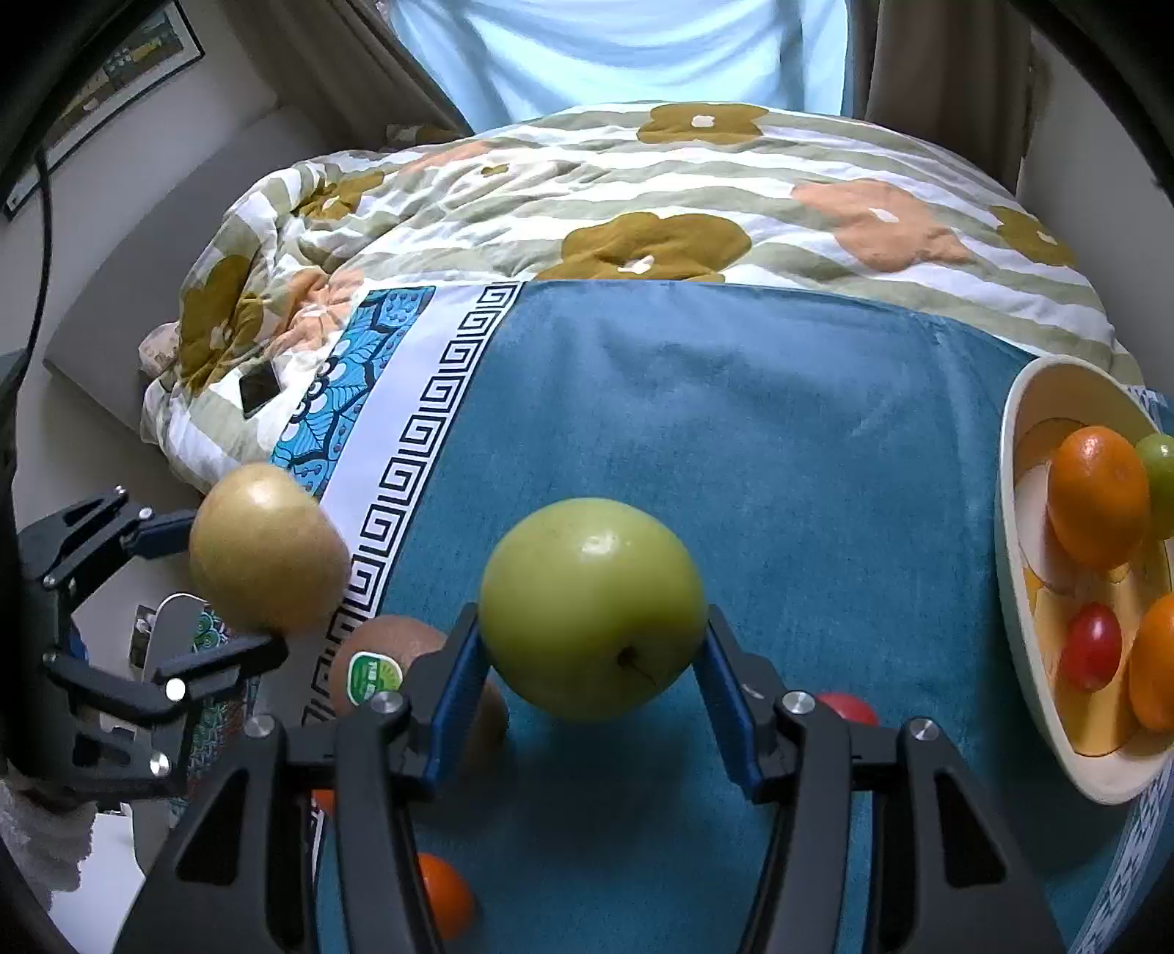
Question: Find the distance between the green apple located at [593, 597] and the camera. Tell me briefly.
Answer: Roughly 86 mm from the viewpoint.

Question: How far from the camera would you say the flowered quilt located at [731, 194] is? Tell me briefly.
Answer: Its depth is about 529 mm.

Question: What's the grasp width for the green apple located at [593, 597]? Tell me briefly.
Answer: I'd estimate 50 mm.

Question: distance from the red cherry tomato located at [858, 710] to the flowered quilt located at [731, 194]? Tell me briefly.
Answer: That's roughly 683 mm.

